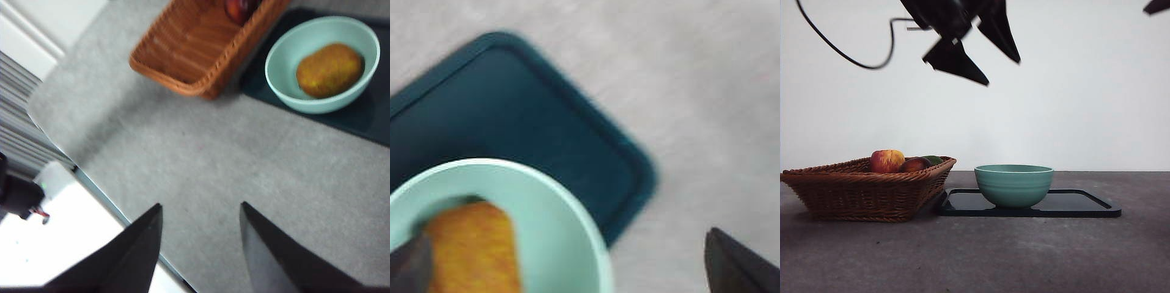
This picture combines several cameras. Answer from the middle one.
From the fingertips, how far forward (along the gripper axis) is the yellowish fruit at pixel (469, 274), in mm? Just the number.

118

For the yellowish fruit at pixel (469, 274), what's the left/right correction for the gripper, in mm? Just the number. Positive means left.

+51

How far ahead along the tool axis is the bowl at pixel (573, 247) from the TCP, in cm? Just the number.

14.6

